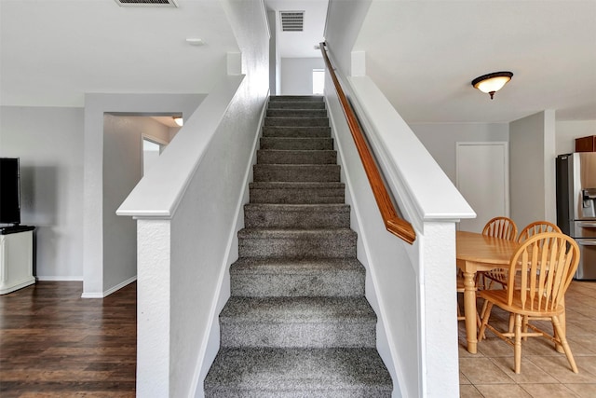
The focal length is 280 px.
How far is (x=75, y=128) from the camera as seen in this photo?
3.76m

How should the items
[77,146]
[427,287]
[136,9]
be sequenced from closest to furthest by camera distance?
[427,287] < [136,9] < [77,146]

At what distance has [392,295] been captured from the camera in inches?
51.3

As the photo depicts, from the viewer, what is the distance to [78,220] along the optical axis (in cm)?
376

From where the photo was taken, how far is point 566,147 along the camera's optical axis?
4535 millimetres

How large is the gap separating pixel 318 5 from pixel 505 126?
3.75 m

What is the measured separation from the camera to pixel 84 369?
1.84 meters

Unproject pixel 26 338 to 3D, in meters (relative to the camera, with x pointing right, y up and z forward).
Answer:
(-2.19, -1.13, 2.25)

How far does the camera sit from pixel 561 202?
392 centimetres

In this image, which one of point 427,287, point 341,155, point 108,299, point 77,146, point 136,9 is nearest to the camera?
point 427,287

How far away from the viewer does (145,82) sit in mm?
2969

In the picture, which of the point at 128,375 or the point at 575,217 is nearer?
the point at 128,375

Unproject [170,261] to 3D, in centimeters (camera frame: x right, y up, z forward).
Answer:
(-47, -23, 103)

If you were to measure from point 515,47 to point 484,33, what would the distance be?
431 mm

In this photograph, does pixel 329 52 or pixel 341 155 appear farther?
pixel 329 52

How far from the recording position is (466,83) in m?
2.99

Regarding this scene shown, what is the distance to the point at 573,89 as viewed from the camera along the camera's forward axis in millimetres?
3152

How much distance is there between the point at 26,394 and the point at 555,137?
6.79 meters

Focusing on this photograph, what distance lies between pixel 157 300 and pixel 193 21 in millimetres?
1823

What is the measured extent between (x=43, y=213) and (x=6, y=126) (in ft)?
4.10

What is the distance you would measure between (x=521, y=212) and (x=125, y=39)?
18.1 feet

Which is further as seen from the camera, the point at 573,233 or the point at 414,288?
the point at 573,233

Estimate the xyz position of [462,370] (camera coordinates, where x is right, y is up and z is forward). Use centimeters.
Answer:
(108, -113, 183)
